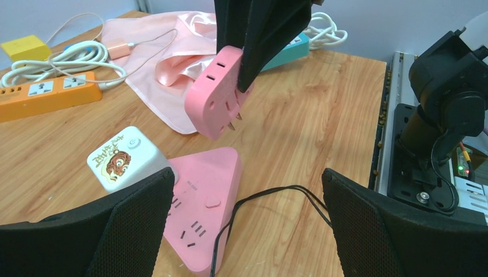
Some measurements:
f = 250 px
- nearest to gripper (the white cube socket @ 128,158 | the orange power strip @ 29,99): The white cube socket.
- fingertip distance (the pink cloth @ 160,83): 37.2 centimeters.
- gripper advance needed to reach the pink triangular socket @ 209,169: 7.1 centimeters.
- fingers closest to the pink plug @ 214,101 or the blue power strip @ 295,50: The pink plug.
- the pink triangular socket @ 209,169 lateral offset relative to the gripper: Left by 4.4 centimeters.
